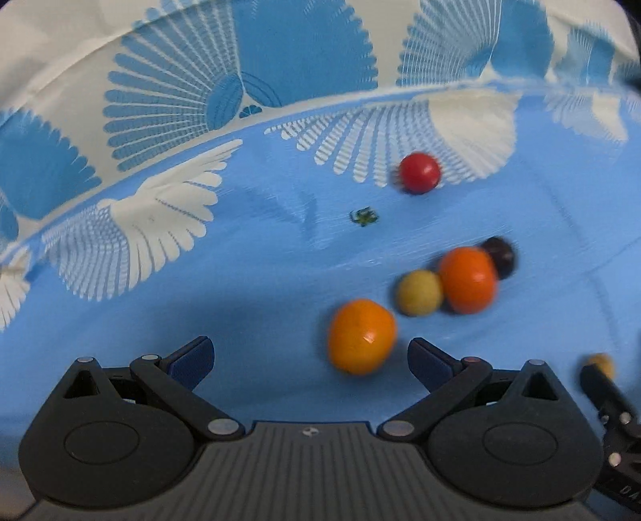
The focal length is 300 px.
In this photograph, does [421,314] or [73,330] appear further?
[73,330]

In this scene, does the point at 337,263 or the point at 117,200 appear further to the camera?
the point at 117,200

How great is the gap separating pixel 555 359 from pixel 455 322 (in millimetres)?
80

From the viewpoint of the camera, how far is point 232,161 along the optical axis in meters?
0.234

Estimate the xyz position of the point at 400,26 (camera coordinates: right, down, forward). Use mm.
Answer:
(88, -242, 216)

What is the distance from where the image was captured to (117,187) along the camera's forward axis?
24.9 centimetres

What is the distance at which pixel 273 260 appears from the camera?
19.8cm

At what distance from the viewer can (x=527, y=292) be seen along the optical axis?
161 millimetres

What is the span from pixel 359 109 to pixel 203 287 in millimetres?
206

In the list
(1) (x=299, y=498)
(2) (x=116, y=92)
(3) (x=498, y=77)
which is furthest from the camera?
(3) (x=498, y=77)

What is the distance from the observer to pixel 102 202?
245 mm

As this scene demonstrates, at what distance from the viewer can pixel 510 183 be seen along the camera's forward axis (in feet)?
0.658

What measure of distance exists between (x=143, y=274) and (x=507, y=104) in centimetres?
40.1

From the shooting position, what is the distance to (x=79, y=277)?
8.90 inches

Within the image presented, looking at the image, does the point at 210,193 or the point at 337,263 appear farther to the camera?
the point at 210,193

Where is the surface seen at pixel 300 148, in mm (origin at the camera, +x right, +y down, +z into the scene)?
(-10, -99, 232)

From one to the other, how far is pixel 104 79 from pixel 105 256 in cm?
16.5

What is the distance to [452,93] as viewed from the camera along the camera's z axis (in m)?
0.255

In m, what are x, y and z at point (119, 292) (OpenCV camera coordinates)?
(-0.159, 0.020, 0.208)

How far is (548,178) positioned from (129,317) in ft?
1.227

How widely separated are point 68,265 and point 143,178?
4.88 inches

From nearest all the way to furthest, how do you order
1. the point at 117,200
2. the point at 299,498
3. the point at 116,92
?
the point at 299,498, the point at 116,92, the point at 117,200

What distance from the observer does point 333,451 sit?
0.166 ft
